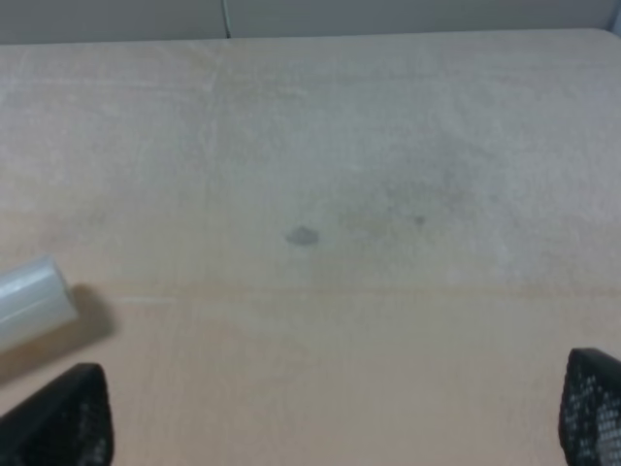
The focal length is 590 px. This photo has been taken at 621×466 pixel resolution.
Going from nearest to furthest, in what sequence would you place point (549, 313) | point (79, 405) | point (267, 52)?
point (79, 405) → point (549, 313) → point (267, 52)

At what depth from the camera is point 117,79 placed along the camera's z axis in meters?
0.60

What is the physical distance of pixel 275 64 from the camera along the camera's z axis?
0.61 metres

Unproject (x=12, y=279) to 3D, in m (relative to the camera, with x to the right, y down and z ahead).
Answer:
(-0.192, 0.029, 0.383)

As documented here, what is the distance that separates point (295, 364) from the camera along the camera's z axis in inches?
15.24

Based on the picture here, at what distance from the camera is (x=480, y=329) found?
40.4 cm

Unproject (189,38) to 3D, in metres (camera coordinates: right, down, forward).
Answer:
(-0.134, -0.214, 0.651)

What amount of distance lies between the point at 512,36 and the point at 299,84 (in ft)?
0.81

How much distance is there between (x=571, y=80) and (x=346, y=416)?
16.65 inches

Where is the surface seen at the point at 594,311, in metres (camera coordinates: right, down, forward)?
(0.196, 0.054, 0.414)

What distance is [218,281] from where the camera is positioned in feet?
1.42

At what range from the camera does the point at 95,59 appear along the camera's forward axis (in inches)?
24.47

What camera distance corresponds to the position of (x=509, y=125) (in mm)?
548

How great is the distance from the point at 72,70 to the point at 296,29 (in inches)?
9.36

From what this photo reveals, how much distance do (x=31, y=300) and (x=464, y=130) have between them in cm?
38.3

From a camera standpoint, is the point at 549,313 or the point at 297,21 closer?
the point at 549,313

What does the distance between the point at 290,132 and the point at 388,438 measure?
29.3 cm

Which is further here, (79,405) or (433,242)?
(433,242)

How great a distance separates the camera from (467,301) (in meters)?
0.42

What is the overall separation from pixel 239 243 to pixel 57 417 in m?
0.37

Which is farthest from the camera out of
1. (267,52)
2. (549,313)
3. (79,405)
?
(267,52)

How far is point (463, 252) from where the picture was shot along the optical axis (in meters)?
0.45
